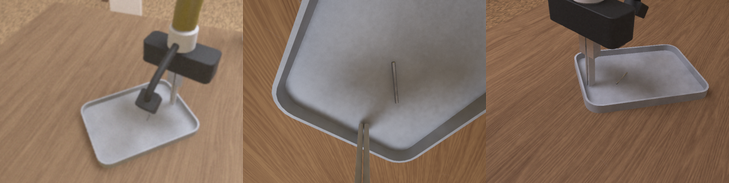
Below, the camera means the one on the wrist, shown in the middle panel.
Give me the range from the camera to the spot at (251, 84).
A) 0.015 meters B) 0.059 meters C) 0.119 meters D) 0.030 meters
C
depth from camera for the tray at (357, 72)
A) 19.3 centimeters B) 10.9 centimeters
B
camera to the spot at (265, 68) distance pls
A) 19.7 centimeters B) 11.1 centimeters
B
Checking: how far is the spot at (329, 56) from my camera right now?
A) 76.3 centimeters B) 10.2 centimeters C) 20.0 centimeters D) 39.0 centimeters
B
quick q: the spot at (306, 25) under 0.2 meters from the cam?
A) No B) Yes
B
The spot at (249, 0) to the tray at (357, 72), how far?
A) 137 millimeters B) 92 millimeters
B
